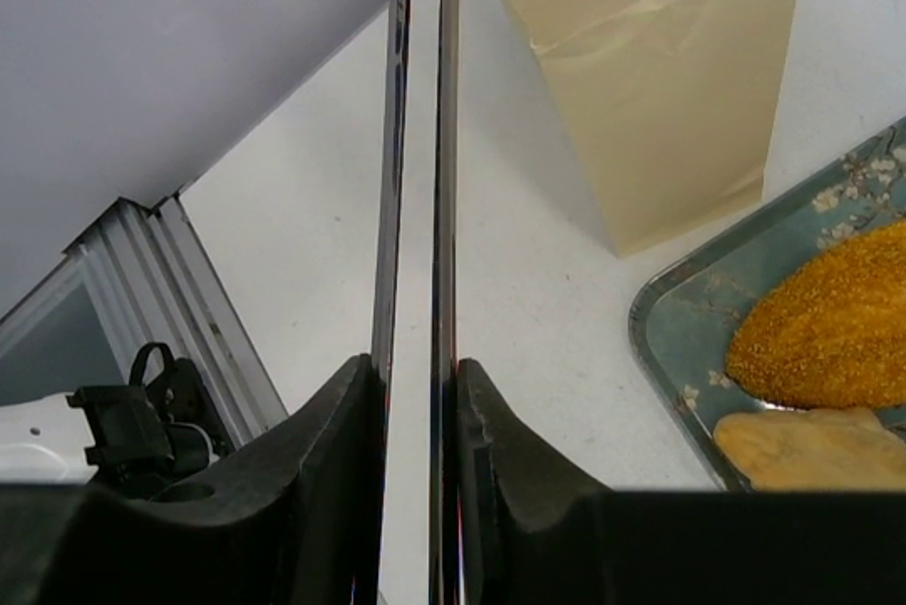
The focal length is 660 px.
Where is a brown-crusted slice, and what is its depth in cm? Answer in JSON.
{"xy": [871, 324], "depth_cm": 37.4}
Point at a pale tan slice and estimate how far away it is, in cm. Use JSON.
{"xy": [819, 449], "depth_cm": 37.3}
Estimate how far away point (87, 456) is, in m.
0.454
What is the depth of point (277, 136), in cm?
66.9
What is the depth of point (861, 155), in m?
0.447
